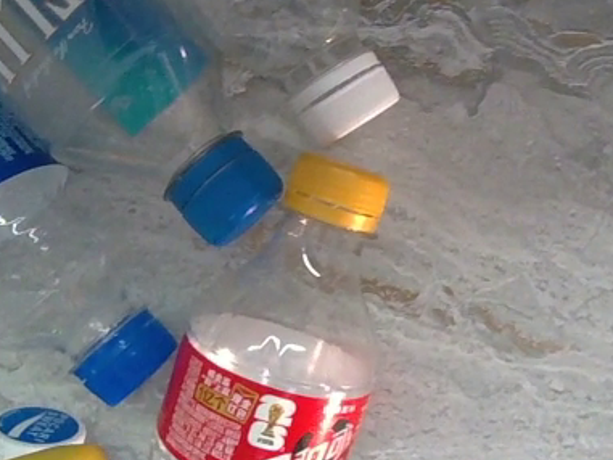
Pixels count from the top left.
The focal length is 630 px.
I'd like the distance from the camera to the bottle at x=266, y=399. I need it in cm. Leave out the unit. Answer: 17.1
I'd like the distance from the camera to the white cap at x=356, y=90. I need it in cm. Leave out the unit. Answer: 19.0
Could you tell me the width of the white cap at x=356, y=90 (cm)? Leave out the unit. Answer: 1.9
